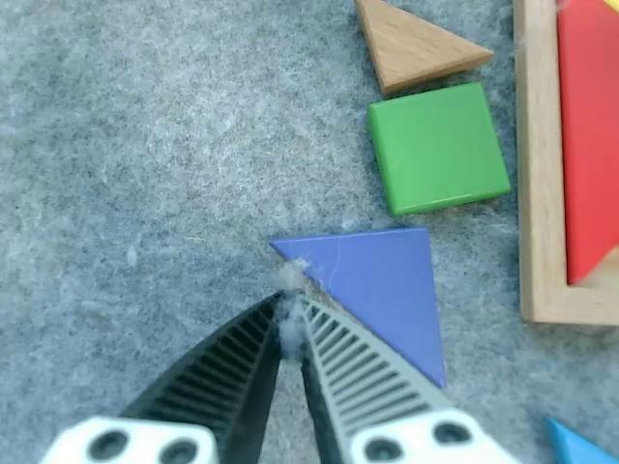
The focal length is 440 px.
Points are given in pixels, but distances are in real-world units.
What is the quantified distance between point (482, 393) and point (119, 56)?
161 millimetres

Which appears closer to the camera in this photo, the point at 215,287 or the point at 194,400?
the point at 194,400

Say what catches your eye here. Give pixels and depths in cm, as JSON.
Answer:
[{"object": "dark blue triangle", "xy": [377, 284], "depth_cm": 12.7}, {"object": "tan triangle", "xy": [416, 46], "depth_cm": 13.4}, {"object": "green square", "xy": [437, 147], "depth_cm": 13.0}]

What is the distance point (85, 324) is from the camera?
14.3cm

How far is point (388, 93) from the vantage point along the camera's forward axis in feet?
0.455

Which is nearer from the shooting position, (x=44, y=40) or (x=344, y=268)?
(x=344, y=268)

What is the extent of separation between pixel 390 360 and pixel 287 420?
2.15 inches

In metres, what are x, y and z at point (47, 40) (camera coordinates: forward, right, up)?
(0.157, -0.094, 0.069)

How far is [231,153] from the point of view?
14.5 centimetres

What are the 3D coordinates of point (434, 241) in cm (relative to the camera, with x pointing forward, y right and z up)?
(13.6, 3.9, -0.3)

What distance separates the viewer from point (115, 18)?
0.508 ft

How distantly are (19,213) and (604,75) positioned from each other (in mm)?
190

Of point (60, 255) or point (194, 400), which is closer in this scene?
point (194, 400)

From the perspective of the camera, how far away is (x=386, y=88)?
136 mm

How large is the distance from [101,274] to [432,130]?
0.377 feet

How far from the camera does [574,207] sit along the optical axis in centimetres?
12.3

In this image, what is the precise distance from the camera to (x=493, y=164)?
0.128m

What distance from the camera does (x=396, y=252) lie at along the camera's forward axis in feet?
0.418
